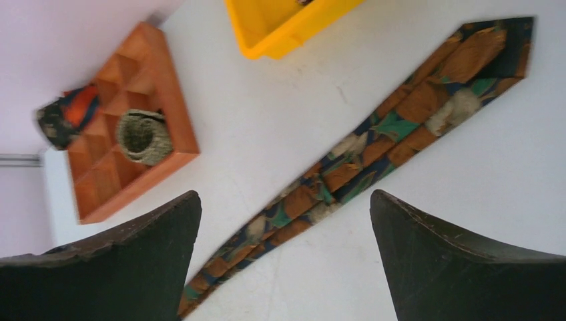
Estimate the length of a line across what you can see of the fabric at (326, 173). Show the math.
True size ≈ 49.5 cm
Endpoints: (206, 262), (533, 21)
Apparent size = sqrt((533 - 206)^2 + (262 - 21)^2) = 406 px
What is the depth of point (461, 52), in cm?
28.1
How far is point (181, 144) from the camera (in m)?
0.453
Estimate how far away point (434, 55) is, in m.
0.299
